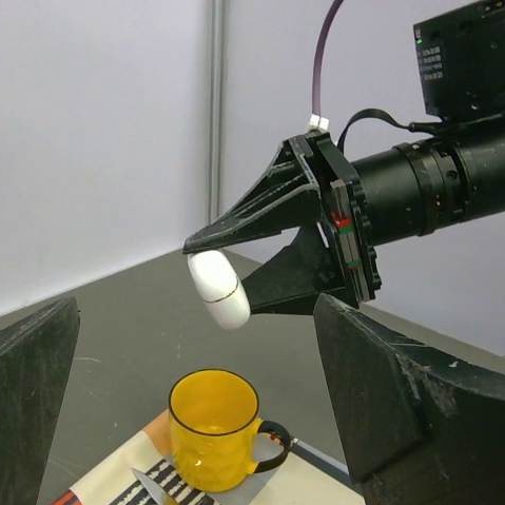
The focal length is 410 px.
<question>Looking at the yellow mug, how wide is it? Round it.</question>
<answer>It measures about 4 inches.</answer>
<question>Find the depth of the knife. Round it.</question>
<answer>About 16 inches from the camera.</answer>
